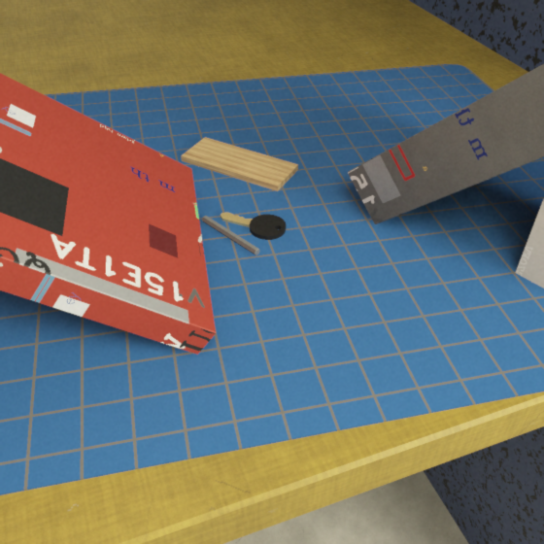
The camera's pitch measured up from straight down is 49°.
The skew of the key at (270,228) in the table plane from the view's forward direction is 79°.
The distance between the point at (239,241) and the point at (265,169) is 8.1 centimetres.
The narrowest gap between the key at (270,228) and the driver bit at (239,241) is 0.6 centimetres.
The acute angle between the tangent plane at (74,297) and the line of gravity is 0°.
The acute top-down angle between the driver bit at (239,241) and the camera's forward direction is 48°.
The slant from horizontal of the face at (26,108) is 35°.
